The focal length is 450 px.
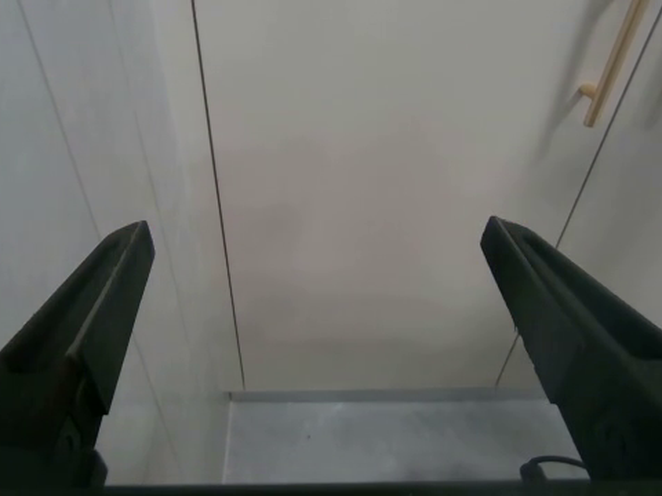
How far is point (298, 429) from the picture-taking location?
0.74 m

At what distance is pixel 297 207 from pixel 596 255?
1.228 ft

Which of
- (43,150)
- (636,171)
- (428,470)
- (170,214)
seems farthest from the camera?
(428,470)

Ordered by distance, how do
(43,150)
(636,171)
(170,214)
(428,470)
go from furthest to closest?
(428,470)
(636,171)
(170,214)
(43,150)

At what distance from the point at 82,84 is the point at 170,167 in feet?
0.56

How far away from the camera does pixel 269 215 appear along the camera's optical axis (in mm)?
494

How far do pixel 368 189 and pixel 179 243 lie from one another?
0.20 m

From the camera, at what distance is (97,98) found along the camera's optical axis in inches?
9.59

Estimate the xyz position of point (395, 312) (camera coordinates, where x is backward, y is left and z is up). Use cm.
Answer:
(-61.3, -8.5, -8.6)

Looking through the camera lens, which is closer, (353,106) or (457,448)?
(353,106)

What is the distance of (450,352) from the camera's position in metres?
0.68

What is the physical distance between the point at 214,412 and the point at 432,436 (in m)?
0.37

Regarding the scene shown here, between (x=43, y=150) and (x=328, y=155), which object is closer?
(x=43, y=150)

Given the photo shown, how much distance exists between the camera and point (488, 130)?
1.500 feet

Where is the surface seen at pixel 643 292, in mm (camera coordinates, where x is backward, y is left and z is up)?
(-627, -410, -59)

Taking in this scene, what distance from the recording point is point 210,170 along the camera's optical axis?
44.9 cm

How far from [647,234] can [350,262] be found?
1.151 feet

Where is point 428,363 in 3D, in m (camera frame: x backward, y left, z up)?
(-0.691, -0.145, -0.173)

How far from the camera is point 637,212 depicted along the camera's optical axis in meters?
0.54

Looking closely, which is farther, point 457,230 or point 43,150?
point 457,230

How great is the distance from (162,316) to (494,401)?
0.64 m

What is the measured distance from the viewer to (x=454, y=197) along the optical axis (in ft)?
1.66

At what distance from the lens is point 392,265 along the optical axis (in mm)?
558
